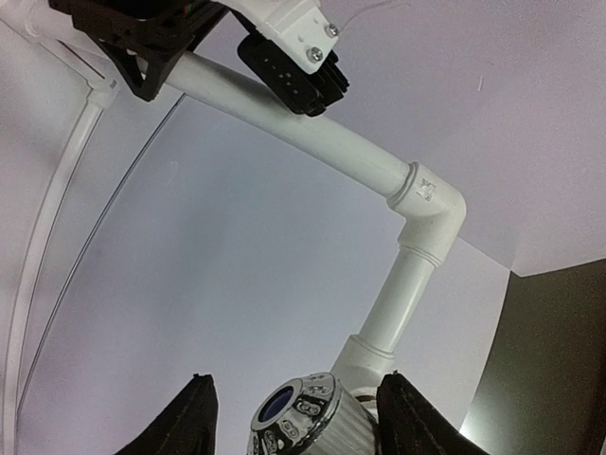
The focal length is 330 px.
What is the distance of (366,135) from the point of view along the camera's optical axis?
56.0 centimetres

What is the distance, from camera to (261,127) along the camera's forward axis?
17.9 centimetres

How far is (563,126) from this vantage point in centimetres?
32.9

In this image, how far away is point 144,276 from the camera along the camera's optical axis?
0.565 metres

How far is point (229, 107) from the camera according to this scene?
174 millimetres

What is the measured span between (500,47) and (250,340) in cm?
60.6

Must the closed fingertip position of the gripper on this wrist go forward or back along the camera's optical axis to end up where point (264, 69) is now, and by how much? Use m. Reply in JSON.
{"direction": "forward", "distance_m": 0.044}

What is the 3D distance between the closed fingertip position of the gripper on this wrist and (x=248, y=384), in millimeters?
530

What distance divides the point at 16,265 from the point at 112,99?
26.1 centimetres

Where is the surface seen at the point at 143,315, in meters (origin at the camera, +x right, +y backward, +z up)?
(-0.284, -0.548, -0.162)

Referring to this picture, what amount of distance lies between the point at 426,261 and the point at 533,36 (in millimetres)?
310

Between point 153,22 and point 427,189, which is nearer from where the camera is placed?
point 153,22

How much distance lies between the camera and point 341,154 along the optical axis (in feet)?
0.581

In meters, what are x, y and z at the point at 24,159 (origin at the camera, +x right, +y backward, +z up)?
(-0.309, -0.276, 0.078)

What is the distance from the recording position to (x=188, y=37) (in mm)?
129

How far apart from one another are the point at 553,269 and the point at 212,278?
80.4 centimetres

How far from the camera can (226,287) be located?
59.3 centimetres

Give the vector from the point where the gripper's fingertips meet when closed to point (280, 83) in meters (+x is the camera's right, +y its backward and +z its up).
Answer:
(-0.009, -0.049, 0.119)

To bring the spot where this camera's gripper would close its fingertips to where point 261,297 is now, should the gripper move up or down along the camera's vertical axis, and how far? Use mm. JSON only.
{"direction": "down", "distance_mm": 78}

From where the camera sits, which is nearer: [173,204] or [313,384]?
[313,384]

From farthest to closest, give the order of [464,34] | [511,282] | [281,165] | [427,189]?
[511,282], [281,165], [464,34], [427,189]

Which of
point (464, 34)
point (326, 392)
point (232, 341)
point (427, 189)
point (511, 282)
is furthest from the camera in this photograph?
point (511, 282)

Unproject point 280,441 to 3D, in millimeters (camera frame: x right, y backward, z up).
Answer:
(-4, -77, -59)

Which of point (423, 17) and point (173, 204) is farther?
point (173, 204)

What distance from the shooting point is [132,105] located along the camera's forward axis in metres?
0.459

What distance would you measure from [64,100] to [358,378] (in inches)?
16.18

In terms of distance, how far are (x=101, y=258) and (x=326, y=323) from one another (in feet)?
1.498
